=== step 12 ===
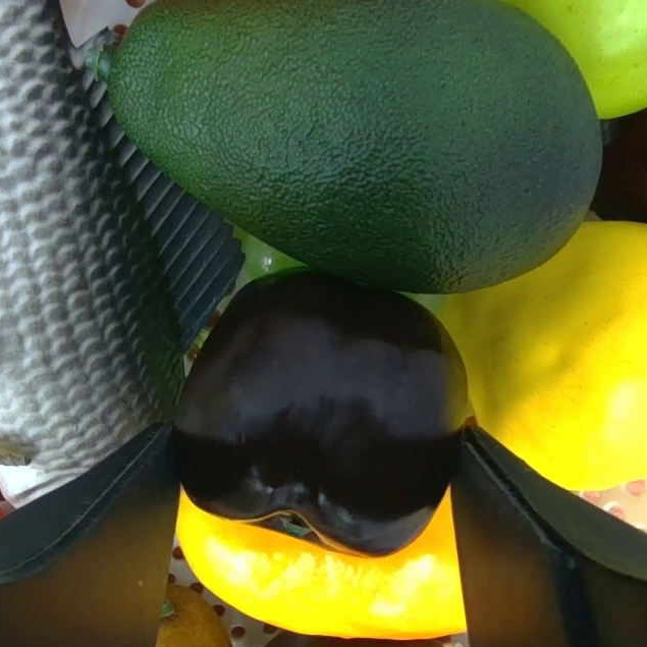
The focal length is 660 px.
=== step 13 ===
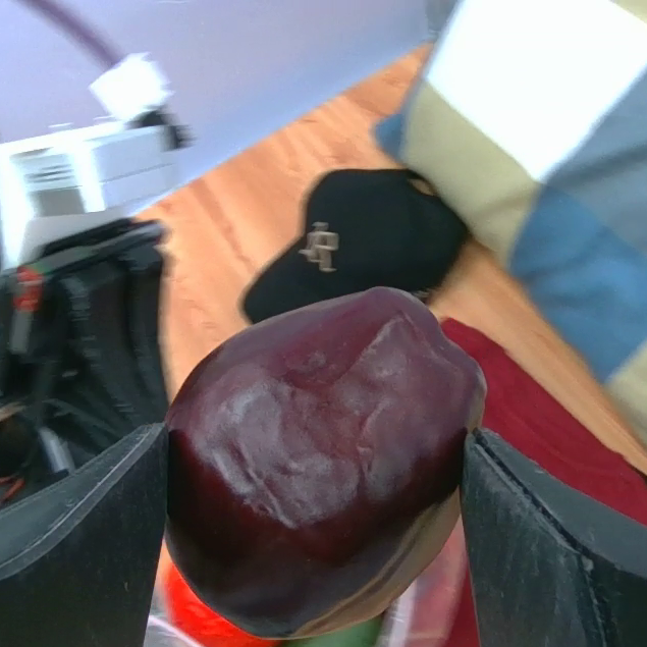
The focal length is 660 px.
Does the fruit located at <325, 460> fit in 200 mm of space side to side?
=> yep
